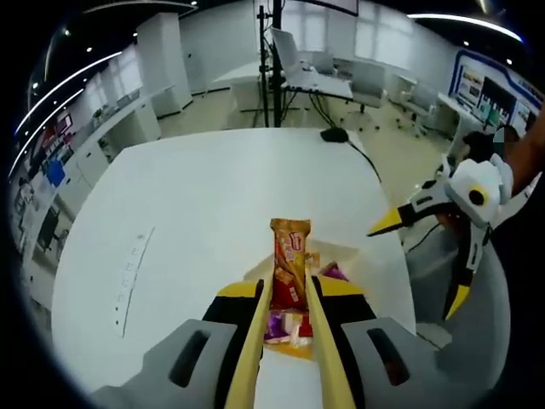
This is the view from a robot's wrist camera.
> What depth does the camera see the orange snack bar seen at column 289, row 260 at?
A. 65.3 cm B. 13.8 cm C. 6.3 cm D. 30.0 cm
B.
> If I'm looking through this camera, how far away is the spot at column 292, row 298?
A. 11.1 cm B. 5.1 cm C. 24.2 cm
A.
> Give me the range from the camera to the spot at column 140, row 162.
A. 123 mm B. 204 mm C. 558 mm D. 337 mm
C.
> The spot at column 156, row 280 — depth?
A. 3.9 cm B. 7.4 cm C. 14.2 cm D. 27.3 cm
D.
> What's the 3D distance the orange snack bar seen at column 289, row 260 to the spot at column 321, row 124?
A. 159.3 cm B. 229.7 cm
B.
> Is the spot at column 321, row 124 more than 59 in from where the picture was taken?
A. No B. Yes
B.
